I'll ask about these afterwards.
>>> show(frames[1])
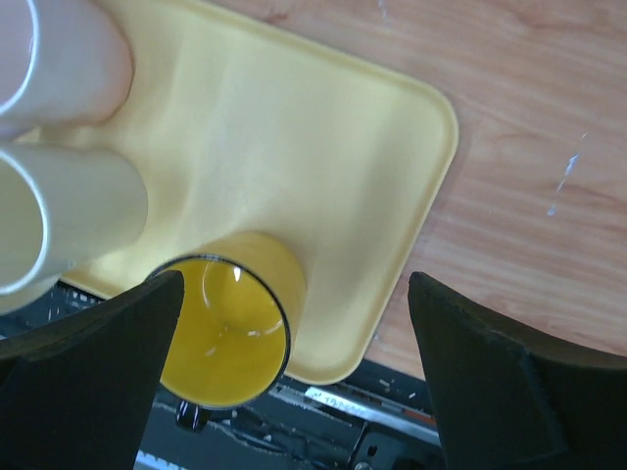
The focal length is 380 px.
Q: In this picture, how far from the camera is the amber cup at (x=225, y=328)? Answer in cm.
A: 27.7 cm
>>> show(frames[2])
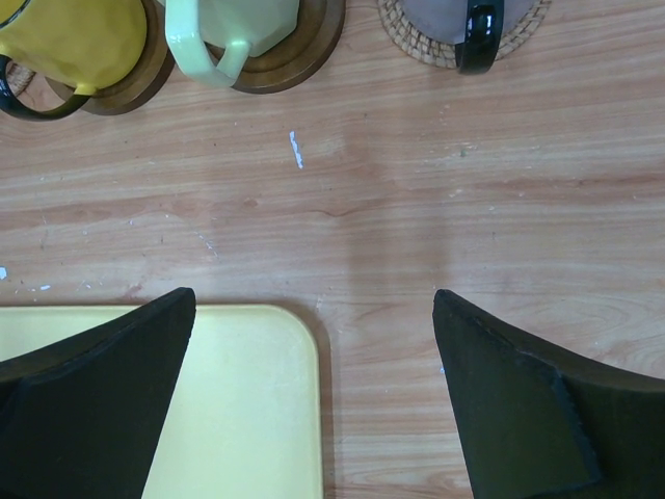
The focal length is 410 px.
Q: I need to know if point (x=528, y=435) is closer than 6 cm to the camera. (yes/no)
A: no
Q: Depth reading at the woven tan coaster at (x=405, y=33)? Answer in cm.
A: 25.4 cm
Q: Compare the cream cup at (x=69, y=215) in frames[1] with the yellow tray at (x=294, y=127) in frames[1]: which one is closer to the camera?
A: the cream cup
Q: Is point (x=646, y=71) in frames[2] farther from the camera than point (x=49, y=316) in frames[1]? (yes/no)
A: no
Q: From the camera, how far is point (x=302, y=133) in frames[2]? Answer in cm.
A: 27.1 cm
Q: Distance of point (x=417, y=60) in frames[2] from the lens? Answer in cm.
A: 25.8 cm
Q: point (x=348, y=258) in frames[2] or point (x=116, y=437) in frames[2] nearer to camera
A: point (x=116, y=437) in frames[2]
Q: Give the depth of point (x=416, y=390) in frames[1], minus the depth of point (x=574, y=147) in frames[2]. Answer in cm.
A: 5.2 cm
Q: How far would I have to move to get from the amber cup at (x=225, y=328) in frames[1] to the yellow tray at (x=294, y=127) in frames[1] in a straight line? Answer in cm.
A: 15.1 cm
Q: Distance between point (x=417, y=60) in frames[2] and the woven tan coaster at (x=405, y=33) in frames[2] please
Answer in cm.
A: 1.8 cm
